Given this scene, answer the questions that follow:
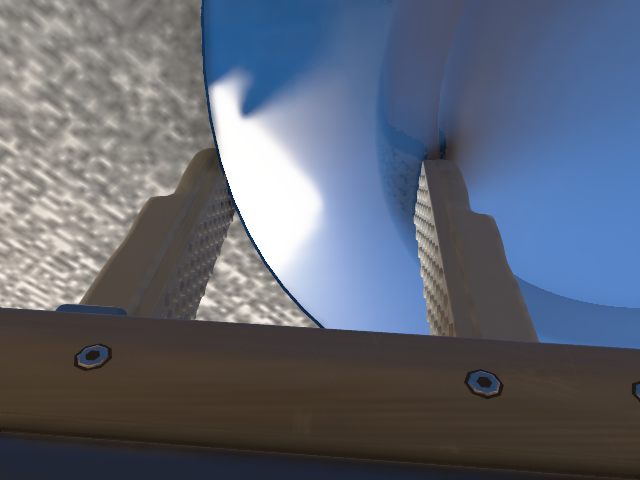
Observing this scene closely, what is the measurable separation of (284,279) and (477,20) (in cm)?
9.3

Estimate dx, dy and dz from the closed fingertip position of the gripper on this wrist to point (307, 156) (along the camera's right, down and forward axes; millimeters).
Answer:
(-5, -6, -16)

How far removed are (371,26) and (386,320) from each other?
0.10 meters

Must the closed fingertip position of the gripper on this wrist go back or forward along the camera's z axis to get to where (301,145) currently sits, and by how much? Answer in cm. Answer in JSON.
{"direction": "back", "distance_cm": 1.8}

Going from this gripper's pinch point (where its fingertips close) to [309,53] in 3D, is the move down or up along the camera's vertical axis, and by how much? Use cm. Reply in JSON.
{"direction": "up", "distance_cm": 2.6}

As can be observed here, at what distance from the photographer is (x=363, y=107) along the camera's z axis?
13.8 centimetres

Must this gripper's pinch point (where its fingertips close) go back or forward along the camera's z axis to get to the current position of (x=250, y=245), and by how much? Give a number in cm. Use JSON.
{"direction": "forward", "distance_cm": 3.7}

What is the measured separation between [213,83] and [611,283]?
0.15 metres

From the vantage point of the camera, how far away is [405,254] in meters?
0.17

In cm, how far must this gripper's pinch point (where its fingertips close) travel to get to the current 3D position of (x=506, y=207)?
5.8

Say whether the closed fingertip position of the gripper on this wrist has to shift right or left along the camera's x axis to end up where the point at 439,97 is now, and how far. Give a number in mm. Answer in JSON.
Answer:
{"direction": "right", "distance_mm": 30}

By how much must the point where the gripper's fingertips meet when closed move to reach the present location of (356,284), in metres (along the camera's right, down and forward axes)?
(0.010, 0.031, 0.020)

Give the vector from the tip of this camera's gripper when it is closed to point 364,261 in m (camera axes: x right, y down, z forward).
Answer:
(0.012, 0.023, 0.013)

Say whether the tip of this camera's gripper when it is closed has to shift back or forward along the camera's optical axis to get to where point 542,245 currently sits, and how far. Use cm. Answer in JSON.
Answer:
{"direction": "forward", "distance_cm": 2.3}

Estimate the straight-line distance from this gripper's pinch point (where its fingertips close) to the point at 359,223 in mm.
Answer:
15

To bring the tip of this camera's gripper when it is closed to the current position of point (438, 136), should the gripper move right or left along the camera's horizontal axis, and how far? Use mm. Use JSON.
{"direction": "right", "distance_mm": 31}

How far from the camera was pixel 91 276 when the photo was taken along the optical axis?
0.21m

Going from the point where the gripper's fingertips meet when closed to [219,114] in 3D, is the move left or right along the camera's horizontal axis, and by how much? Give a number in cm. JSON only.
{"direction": "left", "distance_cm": 2.6}

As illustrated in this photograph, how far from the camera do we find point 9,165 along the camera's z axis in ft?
0.59

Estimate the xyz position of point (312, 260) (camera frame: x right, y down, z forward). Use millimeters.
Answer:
(-2, 6, 174)
